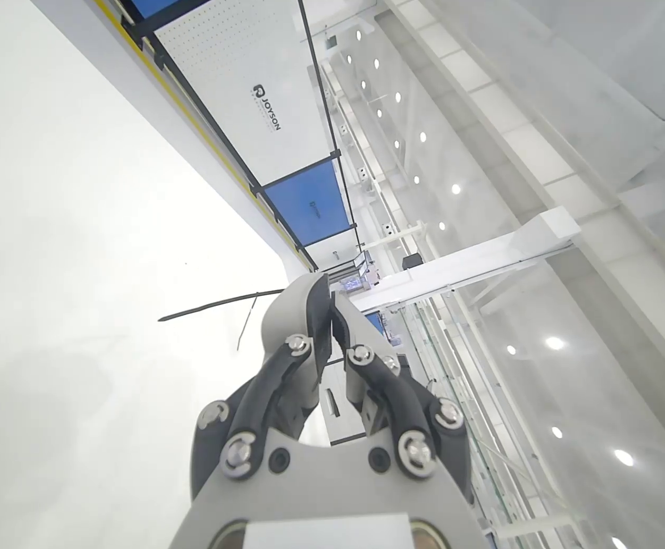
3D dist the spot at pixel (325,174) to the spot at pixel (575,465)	15 ft
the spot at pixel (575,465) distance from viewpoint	9 ft
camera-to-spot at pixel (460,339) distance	15 ft
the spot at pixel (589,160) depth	7 ft
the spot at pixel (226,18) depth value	5 ft
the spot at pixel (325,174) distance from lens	8 ft
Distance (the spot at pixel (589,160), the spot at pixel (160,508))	12 ft
